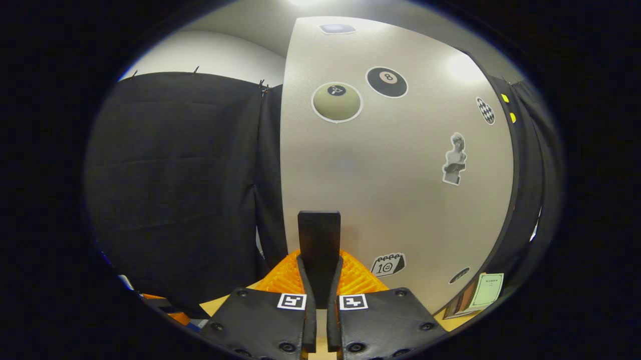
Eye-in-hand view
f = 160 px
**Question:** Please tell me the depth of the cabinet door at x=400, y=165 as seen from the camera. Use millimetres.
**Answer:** 124

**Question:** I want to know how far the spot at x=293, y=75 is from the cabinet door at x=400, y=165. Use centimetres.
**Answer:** 14.2

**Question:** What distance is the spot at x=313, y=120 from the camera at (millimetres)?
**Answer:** 127

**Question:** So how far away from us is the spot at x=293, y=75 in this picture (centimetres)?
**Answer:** 12.3

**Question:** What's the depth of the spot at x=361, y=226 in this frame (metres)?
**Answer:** 0.135

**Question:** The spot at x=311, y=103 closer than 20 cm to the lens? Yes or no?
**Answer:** yes

